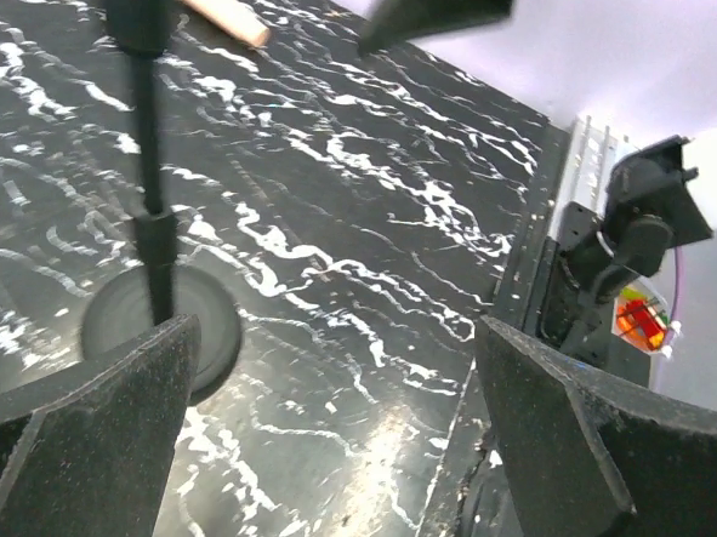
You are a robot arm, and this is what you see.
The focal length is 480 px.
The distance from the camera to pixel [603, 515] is 79mm.
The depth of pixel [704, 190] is 358mm.
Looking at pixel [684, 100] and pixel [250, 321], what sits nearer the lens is pixel [250, 321].
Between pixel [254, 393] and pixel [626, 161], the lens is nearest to pixel [254, 393].
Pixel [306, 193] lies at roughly 449mm from the camera.
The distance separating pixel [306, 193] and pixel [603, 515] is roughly 397mm.
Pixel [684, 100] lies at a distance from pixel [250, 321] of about 611mm.
